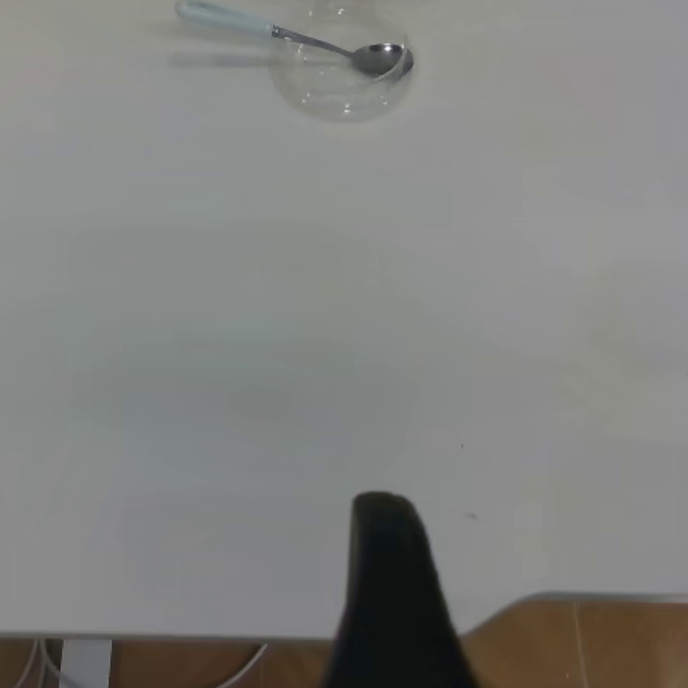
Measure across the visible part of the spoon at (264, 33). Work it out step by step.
Real span ≈ 14.8 cm
Edges: (177, 14), (410, 65)
Span in pixels = √((410 − 177)² + (65 − 14)²) = 239 px
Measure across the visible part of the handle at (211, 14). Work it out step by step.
Real span ≈ 6.2 cm
Edges: (175, 7), (272, 28)
Span in pixels = √((272 − 175)² + (28 − 7)²) = 99 px
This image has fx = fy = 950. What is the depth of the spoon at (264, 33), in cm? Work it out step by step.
Depth = focal length × real span / span in pixels = 950 × 14.8 / 239 = 58.8 cm
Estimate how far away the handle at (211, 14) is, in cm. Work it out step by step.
Depth = focal length × real span / span in pixels = 950 × 6.2 / 99 = 59.5 cm
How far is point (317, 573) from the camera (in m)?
0.449
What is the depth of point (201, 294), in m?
0.518
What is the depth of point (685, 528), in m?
0.456
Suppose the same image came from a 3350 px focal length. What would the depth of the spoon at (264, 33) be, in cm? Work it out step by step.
Depth = focal length × real span / span in pixels = 3350 × 14.8 / 239 = 207.4 cm
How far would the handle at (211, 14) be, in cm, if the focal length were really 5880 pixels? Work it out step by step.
Depth = focal length × real span / span in pixels = 5880 × 6.2 / 99 = 368.2 cm
